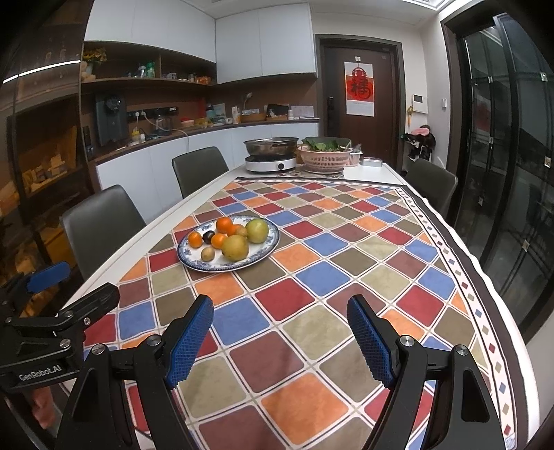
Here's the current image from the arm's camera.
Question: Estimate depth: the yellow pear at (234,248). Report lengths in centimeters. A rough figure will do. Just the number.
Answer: 37

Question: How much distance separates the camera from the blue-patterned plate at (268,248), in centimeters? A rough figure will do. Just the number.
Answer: 40

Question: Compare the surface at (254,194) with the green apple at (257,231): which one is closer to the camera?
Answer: green apple at (257,231)

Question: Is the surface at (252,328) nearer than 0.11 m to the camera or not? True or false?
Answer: false

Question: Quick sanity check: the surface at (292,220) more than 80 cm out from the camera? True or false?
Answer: false

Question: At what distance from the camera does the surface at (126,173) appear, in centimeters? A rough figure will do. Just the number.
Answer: 89

